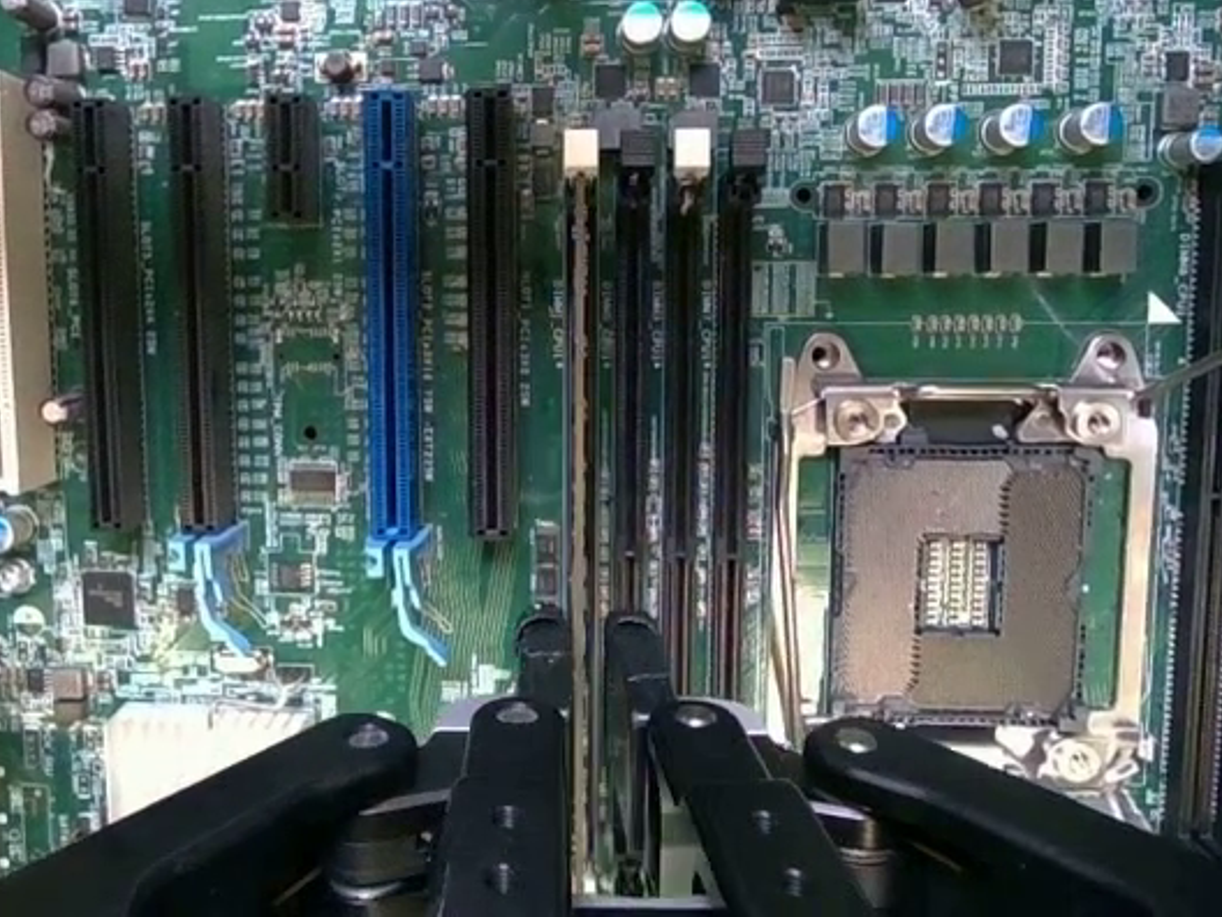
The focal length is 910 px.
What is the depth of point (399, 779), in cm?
9.7
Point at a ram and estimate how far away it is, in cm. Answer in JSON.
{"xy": [582, 383], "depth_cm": 18.7}
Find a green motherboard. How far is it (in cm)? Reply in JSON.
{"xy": [313, 364], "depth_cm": 19.5}
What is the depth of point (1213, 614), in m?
0.181
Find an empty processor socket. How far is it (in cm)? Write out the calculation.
Position in the image: (957, 582)
Opposite edges: (953, 718), (965, 445)
Size in the image = √((965 - 953)² + (718 - 445)²) = 273 px
Real size ≈ 5.8 cm
Distance = focal length × real size / size in the image = 910 × 5.8 / 273 = 19.3 cm
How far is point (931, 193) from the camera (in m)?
0.181
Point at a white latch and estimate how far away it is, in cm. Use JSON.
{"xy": [582, 156], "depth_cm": 16.9}
